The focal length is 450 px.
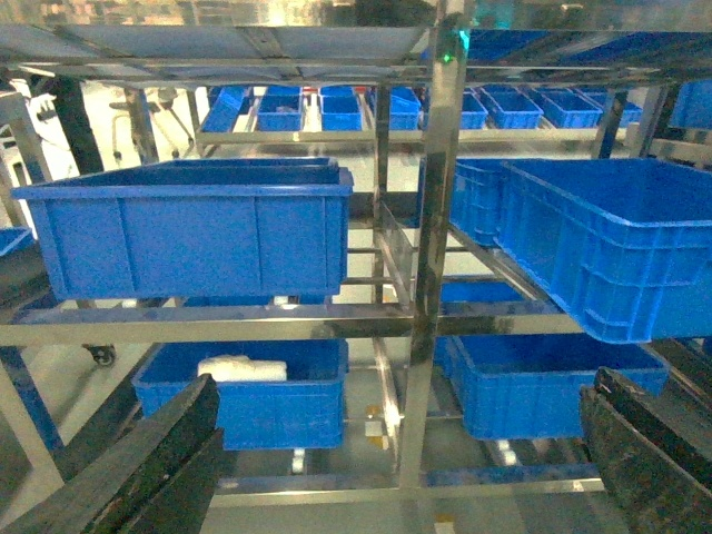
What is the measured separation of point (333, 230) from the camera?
0.660 metres

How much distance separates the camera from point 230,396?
2.921 feet

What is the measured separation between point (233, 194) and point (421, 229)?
0.261 m

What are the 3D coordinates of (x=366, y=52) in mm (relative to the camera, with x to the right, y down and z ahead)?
(0, -322, 639)

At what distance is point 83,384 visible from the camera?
4.803 ft

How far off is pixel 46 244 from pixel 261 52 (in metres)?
0.416

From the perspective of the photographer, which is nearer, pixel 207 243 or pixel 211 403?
pixel 211 403

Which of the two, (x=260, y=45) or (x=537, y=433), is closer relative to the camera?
(x=260, y=45)

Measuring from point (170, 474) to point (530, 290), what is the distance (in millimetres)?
777

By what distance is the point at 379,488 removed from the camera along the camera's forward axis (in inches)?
34.05

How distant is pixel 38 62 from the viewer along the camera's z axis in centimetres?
72.1

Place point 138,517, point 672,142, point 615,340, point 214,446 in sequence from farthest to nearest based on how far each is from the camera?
point 672,142, point 615,340, point 214,446, point 138,517

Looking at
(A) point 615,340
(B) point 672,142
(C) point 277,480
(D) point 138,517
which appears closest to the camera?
(D) point 138,517

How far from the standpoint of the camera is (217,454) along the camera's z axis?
0.313 feet

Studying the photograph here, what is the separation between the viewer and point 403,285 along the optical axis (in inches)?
31.87

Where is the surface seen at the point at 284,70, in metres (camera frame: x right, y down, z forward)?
(-0.153, -0.386, 0.833)

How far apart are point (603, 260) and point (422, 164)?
25.6 centimetres

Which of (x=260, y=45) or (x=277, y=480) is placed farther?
(x=277, y=480)

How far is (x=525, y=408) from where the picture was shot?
0.940 metres

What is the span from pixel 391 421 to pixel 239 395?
39.9cm

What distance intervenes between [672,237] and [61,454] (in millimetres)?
1026

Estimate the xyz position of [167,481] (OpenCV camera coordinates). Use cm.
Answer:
(-3.4, 3.5, 7.7)

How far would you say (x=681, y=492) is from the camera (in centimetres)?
7.4
